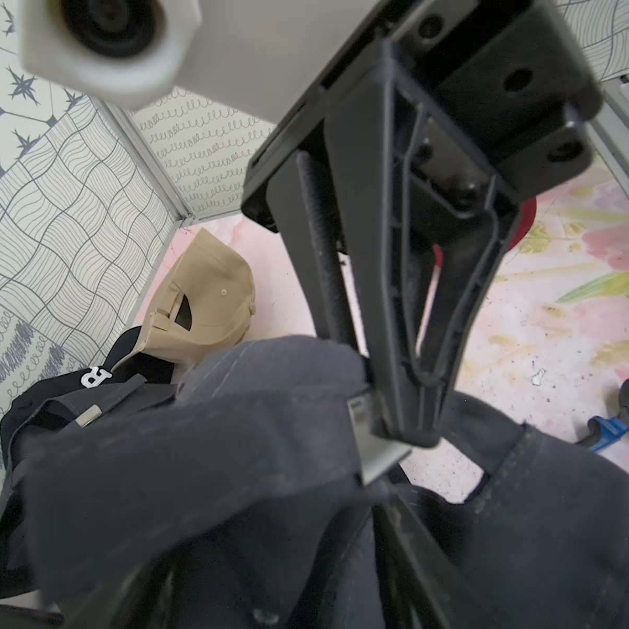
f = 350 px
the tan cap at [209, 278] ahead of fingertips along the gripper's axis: 422 millimetres
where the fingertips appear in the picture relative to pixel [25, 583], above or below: above
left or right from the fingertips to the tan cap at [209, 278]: left
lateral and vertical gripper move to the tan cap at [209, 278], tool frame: 105 millimetres left, then 114 millimetres down
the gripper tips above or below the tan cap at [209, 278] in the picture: below
